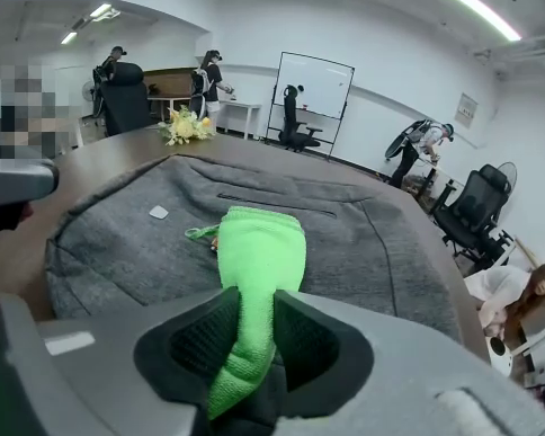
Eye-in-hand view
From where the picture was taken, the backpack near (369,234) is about 0.182 m away.
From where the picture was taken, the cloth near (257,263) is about 0.107 m away.
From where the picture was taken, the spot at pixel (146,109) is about 1.050 m away.
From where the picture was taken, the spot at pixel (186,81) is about 2.820 m away.
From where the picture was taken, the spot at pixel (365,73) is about 2.099 m away.
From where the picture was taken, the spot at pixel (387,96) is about 2.190 m away.
